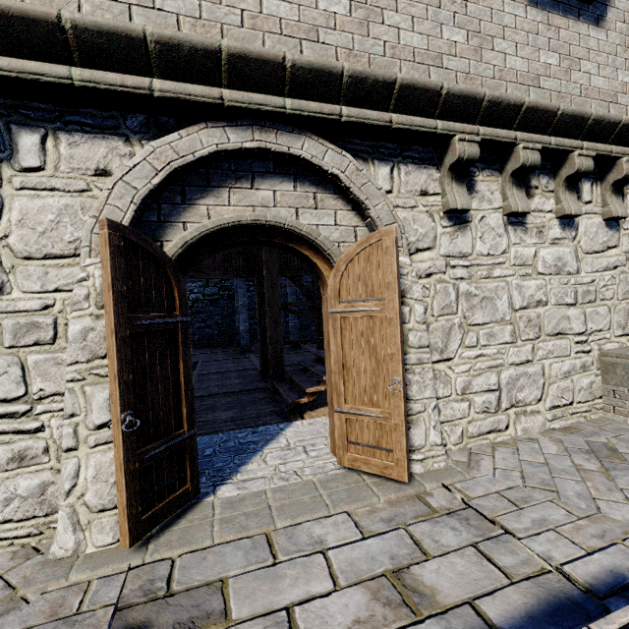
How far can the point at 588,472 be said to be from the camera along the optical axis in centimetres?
345

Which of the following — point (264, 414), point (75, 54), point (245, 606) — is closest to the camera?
point (245, 606)

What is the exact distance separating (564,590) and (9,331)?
4.68 m

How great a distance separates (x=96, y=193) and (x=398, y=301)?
3.06 m

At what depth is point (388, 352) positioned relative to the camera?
129 inches

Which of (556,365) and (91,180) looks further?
(556,365)

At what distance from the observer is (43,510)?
9.23 feet

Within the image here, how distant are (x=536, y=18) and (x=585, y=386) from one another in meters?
5.14

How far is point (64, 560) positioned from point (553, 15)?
8.01 m

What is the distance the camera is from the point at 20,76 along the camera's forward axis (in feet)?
8.29

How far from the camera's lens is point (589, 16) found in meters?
4.31

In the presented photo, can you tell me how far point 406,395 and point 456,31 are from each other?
4271 mm

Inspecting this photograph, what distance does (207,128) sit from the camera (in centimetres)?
308

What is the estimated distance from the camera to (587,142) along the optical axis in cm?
441

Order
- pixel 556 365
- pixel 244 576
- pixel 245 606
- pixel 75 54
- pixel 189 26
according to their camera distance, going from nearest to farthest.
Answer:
pixel 245 606, pixel 244 576, pixel 75 54, pixel 189 26, pixel 556 365

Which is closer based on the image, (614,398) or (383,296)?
(383,296)

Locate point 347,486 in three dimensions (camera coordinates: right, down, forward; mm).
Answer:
(353, 1850, 3373)

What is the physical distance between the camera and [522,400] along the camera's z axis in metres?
4.46

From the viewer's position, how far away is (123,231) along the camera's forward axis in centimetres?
259

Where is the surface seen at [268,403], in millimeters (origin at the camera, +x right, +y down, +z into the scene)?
(-983, 1912, 6762)

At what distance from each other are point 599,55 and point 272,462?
710cm

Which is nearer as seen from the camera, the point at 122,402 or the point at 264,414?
the point at 122,402

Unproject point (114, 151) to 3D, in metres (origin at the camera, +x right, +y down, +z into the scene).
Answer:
(-1.89, -1.54, 2.97)
